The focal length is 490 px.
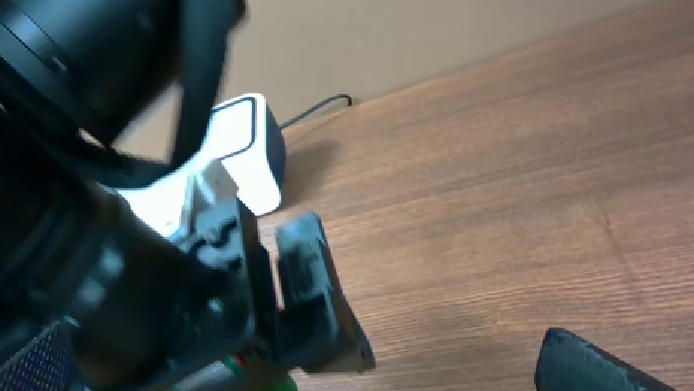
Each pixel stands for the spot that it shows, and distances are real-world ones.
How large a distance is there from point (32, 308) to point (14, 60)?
0.211 feet

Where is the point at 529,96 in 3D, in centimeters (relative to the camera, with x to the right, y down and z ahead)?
(17.3, -9.5, 47.4)

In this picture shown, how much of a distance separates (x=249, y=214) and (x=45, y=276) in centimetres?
7.8

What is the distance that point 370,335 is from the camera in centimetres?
31.6

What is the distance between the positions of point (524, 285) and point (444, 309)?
1.96 inches

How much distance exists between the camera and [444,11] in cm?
55.3

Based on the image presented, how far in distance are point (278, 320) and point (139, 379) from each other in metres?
0.047

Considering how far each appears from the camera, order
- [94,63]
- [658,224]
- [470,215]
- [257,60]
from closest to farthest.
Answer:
[94,63]
[658,224]
[470,215]
[257,60]

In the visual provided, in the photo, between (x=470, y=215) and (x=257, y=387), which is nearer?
(x=257, y=387)

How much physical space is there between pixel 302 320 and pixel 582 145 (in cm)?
30.9

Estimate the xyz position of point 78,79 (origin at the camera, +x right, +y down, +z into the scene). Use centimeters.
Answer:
(-6.3, -2.7, 10.7)

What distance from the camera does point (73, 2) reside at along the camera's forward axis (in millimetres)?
102

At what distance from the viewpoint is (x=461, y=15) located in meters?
0.554

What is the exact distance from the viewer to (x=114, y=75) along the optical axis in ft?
0.368

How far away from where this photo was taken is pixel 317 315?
0.162 meters

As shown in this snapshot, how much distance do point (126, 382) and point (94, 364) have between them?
0.014m

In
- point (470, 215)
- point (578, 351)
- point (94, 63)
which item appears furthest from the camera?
point (470, 215)

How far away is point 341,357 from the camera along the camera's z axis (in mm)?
157

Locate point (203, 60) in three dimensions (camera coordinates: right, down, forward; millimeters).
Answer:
(-37, -35, 122)

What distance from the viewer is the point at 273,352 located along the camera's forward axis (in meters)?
0.153

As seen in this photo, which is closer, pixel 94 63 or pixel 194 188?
pixel 94 63

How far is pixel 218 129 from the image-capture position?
0.500 meters

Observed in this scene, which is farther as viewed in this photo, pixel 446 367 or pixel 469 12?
pixel 469 12
